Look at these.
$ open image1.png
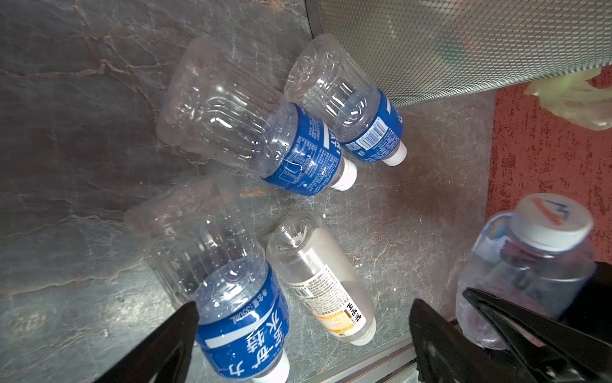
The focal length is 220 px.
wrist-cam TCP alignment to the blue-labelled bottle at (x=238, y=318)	37 mm left; 33 mm down
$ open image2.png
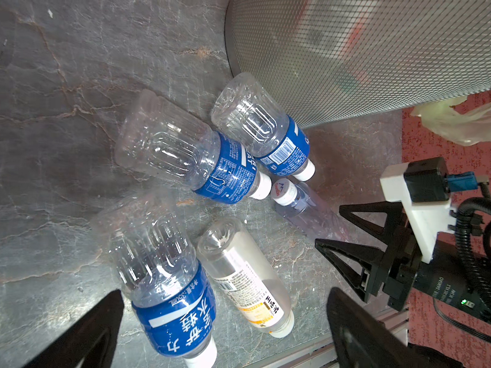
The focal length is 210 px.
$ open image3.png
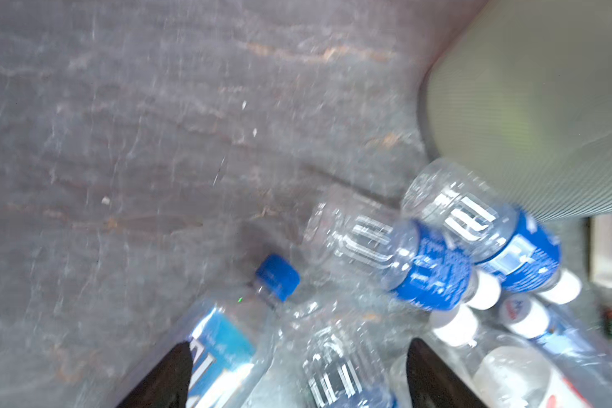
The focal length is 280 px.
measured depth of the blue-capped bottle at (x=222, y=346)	174 mm
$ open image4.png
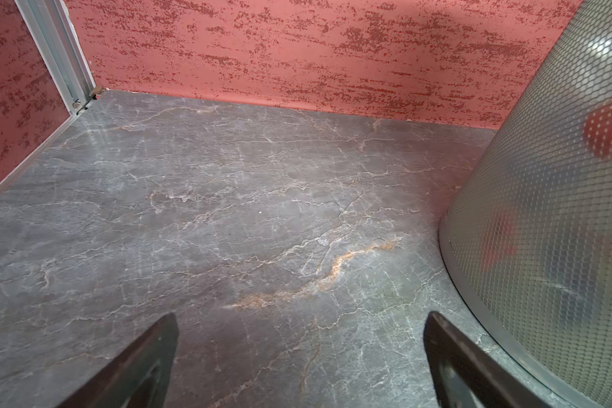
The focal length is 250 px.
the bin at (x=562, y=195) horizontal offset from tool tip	161 mm right
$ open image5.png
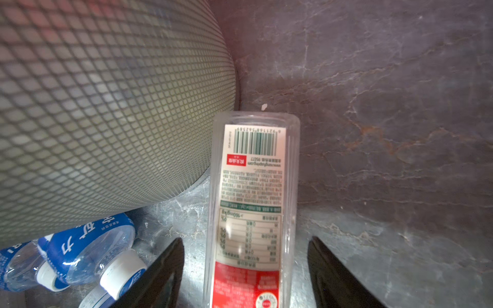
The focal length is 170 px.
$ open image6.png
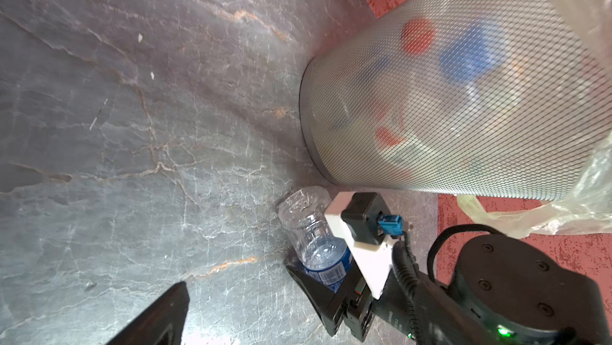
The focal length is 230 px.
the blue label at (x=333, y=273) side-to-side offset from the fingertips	39 mm right
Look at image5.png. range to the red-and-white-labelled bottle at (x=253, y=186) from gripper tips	32 mm
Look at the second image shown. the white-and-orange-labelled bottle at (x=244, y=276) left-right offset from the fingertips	22 mm right
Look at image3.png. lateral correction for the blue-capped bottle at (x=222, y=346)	left
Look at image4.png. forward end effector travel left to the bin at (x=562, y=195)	69 mm
